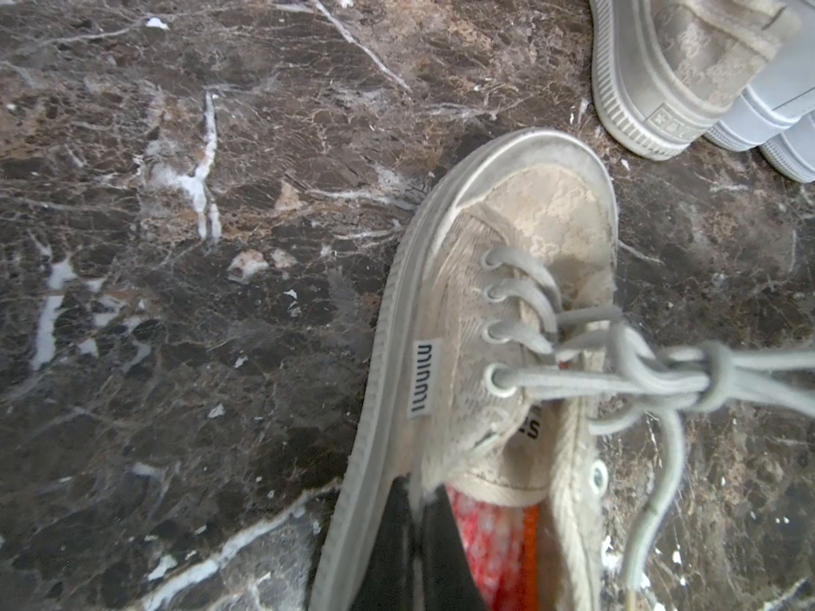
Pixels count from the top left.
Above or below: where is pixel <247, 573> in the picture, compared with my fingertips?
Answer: below
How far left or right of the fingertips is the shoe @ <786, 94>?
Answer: right by 256 mm
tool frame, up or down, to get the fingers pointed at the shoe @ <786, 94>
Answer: up
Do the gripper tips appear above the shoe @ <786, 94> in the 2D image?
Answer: no
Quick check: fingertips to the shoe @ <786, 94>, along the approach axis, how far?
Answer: approx. 202 mm
